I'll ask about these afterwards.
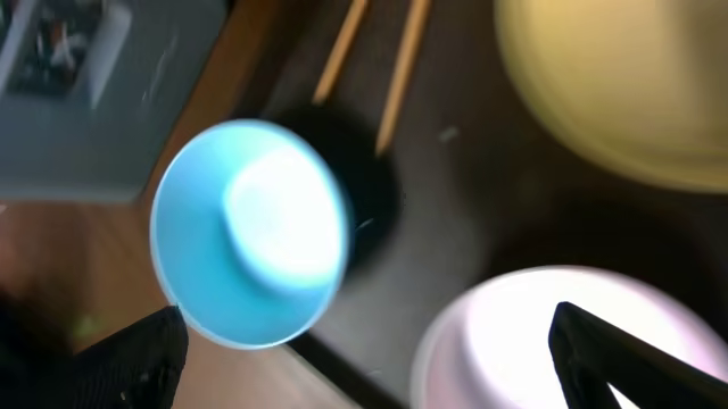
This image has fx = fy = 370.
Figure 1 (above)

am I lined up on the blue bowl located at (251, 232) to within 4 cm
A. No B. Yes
A. No
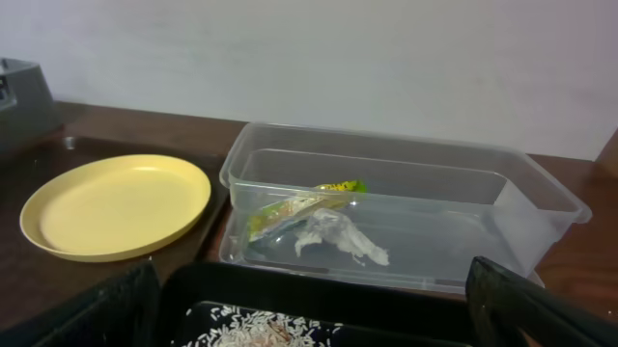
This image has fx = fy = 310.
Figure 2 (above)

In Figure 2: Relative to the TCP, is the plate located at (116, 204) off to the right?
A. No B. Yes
A. No
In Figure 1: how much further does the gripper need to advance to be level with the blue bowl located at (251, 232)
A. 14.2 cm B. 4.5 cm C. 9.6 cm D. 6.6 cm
A. 14.2 cm
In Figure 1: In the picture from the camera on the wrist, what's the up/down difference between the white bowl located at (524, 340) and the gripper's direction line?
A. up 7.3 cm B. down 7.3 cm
B. down 7.3 cm
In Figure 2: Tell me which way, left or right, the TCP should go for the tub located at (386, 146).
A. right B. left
A. right
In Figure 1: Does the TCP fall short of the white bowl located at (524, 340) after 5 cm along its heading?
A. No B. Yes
B. Yes
